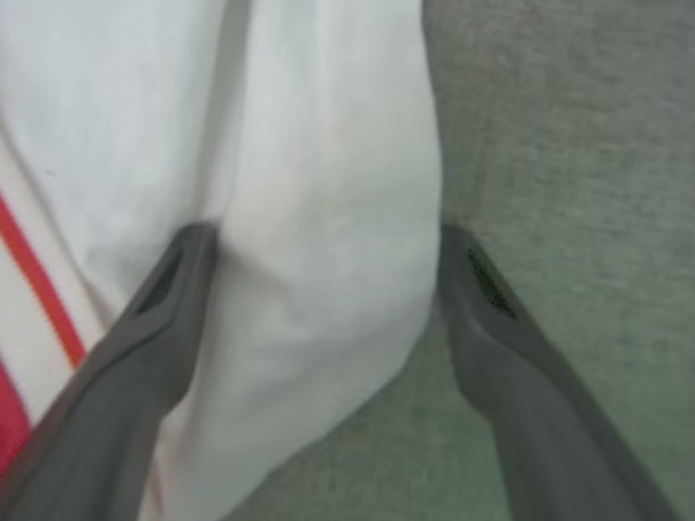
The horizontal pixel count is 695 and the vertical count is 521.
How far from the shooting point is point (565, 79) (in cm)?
9.7

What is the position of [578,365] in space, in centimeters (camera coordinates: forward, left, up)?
(10.4, -4.1, -1.8)

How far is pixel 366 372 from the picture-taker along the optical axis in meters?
0.10

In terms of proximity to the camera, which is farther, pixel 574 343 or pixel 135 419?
pixel 574 343

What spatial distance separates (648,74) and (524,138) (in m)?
0.03

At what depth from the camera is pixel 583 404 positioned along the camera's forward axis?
2.92 inches

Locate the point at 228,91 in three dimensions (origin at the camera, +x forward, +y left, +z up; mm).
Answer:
(94, 21, 29)

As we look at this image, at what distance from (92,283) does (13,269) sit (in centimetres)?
1.5

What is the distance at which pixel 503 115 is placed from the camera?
97mm

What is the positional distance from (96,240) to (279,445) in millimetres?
49

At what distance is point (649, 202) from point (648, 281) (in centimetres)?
1.4

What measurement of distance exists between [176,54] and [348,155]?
0.107 ft

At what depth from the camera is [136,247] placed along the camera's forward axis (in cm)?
9.5

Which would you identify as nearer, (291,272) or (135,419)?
(135,419)

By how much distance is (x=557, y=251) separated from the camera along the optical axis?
10.1cm

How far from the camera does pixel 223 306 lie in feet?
0.32

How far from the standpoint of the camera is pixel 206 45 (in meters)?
0.09

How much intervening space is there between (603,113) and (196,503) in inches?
3.94

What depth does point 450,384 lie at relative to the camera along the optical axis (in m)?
0.10

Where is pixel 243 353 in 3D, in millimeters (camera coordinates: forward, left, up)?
(97, 18, -16)
